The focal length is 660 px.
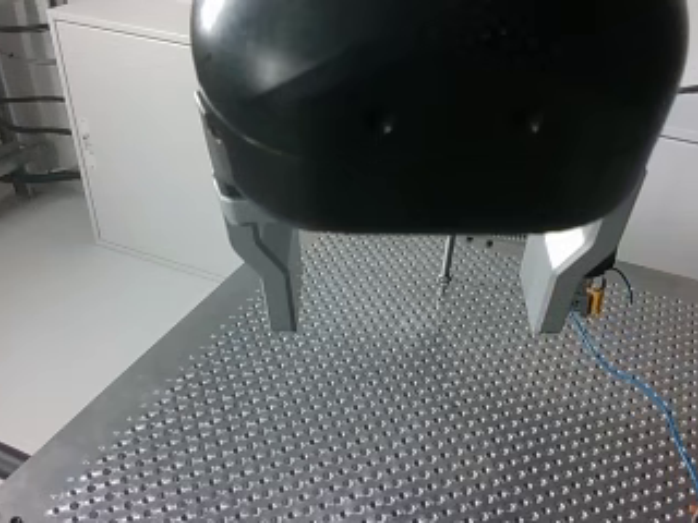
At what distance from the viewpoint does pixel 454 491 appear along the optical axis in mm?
592

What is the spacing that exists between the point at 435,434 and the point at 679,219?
0.921m

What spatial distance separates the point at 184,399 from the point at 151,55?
1243 millimetres

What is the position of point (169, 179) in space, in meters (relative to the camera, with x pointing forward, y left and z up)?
(1.883, 0.504, 0.229)

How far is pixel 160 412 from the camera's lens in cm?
65.7

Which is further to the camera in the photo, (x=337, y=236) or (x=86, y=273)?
(x=86, y=273)

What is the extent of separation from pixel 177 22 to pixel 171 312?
0.769m

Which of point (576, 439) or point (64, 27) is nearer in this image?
point (576, 439)

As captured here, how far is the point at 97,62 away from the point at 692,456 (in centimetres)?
165.0

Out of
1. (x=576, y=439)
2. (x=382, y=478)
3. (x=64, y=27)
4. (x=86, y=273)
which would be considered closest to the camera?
(x=382, y=478)

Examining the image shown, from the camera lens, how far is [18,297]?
6.288ft

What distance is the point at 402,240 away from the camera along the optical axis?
37.41 inches

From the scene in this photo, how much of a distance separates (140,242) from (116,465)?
5.056 feet

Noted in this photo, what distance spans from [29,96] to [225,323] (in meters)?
1.742

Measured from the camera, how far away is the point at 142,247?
2069 mm

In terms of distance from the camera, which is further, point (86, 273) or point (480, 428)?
point (86, 273)

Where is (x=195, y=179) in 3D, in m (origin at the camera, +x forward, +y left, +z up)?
(1.847, 0.423, 0.225)

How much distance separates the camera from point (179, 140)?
5.887ft

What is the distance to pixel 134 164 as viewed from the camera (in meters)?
1.901

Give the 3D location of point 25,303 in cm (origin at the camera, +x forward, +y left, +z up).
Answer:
(189.3, 90.9, -12.0)

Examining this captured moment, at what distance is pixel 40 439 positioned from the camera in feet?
4.933

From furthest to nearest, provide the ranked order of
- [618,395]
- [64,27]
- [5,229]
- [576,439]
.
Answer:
1. [5,229]
2. [64,27]
3. [618,395]
4. [576,439]

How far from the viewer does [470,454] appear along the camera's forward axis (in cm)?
62.8
